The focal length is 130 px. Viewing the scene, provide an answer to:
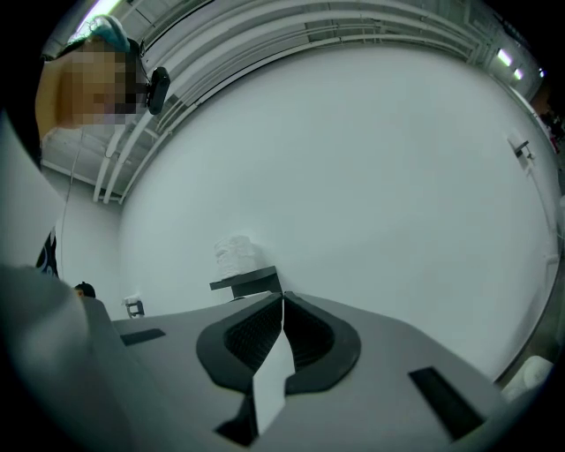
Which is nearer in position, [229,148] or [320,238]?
[320,238]

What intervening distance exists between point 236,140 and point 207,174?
0.687 feet

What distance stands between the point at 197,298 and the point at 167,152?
1.273 meters

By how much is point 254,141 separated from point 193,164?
41.0cm

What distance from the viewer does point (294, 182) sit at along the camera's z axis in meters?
0.407

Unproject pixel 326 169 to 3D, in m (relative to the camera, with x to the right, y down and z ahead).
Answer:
(0.132, -0.170, 0.382)

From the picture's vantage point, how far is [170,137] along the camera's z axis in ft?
3.247

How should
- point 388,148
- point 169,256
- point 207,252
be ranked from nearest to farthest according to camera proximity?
point 388,148 → point 207,252 → point 169,256

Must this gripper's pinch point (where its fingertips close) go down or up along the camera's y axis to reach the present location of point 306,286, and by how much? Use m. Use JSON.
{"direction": "down", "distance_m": 0.110}

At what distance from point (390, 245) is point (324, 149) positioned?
0.351 meters

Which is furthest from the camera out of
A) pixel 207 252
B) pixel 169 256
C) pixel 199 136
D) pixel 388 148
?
pixel 199 136

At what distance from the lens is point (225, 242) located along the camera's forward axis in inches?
12.77

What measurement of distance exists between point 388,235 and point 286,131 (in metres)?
0.509

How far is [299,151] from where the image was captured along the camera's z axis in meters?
0.427

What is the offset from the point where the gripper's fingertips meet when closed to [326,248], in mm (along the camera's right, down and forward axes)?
(120, 9, 230)

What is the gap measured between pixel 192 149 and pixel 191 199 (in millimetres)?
410

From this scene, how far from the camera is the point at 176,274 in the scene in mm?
508

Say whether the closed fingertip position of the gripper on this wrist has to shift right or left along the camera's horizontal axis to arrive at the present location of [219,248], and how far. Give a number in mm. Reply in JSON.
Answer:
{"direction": "left", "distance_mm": 157}

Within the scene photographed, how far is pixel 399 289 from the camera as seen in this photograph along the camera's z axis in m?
0.253

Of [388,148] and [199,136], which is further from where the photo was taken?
[199,136]

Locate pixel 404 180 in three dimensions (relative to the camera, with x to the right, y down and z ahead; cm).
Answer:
(35.2, -12.7, 29.6)

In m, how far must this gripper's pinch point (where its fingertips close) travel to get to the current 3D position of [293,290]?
0.267

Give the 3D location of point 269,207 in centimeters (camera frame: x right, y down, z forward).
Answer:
(-4.2, -5.2, 41.5)

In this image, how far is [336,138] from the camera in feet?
1.289

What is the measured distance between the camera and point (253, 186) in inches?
17.91

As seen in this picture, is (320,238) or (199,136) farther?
(199,136)

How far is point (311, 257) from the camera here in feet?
1.128
